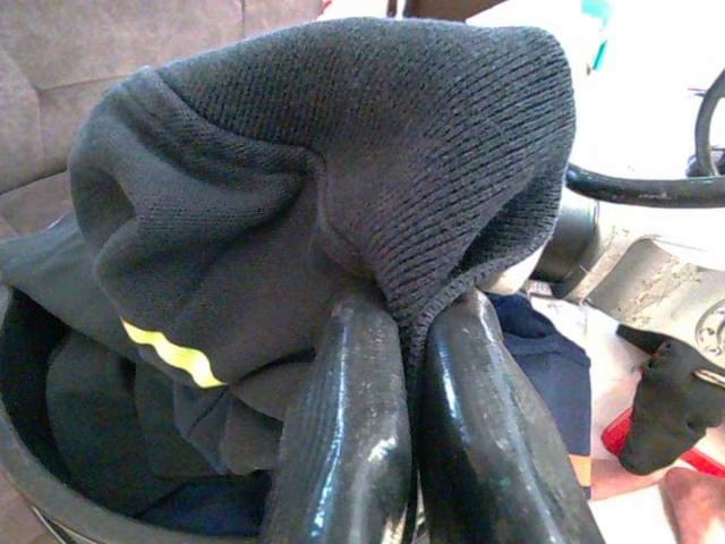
proximity winner point (363, 249) vs point (33, 93) = point (363, 249)
point (53, 100) depth = 29.3 inches
farther item, point (281, 277) vs point (462, 162) = point (281, 277)
point (491, 79) depth = 2.7 inches
point (569, 122) observed depth = 2.8 inches
